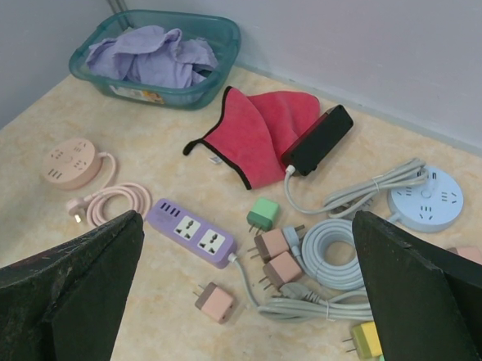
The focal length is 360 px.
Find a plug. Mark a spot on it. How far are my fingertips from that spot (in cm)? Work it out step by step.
Where the fingertips would meet: pixel (250, 215), depth ≈ 14.9 cm
Plug: pixel (214, 303), depth ≈ 50.6 cm
Ahead = object depth - fingertip depth = 50.6 - 14.9 = 35.7 cm
Right of the fingertips ≈ -6.0 cm
Down from the fingertips ≈ 17.5 cm
Straight-line distance = sqrt(ahead^2 + right^2 + down^2) = sqrt(35.7^2 + (-6.0)^2 + 17.5^2) = 40.2 cm
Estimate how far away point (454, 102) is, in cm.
60.9
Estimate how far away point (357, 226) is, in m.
0.144
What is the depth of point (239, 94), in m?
0.692
